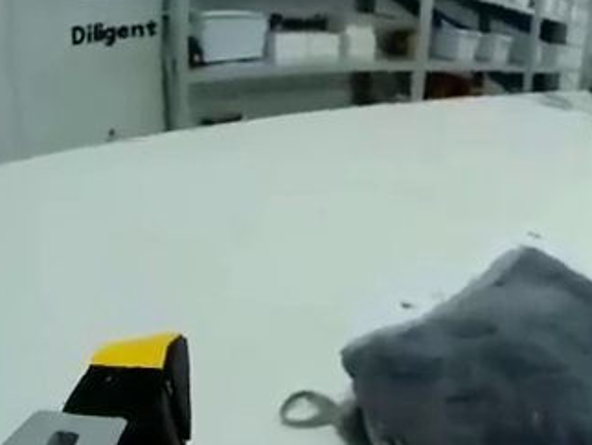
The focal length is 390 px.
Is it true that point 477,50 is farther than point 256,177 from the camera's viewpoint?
Yes

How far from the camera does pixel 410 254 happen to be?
0.361m

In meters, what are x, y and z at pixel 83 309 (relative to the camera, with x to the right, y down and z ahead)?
(-0.185, 0.078, 0.293)

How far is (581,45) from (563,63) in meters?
0.608

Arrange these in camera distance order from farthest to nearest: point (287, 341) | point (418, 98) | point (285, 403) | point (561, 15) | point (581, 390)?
point (561, 15)
point (418, 98)
point (287, 341)
point (285, 403)
point (581, 390)

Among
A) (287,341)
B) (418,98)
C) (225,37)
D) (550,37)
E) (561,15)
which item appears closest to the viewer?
(287,341)

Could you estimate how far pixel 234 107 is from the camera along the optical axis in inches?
95.26

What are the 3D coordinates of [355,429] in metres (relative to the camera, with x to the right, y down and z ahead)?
(0.028, 0.123, 0.206)

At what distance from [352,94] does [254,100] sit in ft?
2.679

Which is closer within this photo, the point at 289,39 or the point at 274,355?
the point at 274,355

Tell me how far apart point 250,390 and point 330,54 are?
231.8cm

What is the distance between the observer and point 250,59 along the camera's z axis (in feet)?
6.718

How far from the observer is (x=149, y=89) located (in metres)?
2.151

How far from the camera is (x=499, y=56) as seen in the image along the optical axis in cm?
282.7

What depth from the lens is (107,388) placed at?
0.084 metres

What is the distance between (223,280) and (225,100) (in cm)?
221.8

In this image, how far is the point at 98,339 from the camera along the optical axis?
0.873ft

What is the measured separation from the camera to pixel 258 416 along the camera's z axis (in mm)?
218

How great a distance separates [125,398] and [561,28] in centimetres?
509.0

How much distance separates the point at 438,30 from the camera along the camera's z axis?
2.626 metres

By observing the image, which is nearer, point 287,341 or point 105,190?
point 287,341

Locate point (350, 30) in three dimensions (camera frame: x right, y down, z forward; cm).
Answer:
(30.1, -120.2, 223.1)

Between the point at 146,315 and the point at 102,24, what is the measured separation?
2.156 meters
